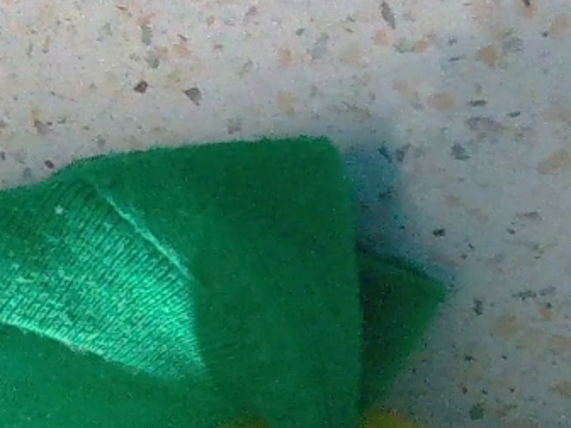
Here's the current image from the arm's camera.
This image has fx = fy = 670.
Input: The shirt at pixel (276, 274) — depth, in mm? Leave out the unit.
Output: 92
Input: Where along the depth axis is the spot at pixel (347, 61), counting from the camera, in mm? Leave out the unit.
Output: 86
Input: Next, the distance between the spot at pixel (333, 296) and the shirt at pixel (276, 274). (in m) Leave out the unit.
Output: 0.009
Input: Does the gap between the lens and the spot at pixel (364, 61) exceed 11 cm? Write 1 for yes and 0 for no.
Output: 0
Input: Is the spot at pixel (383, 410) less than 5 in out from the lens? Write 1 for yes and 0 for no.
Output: 1
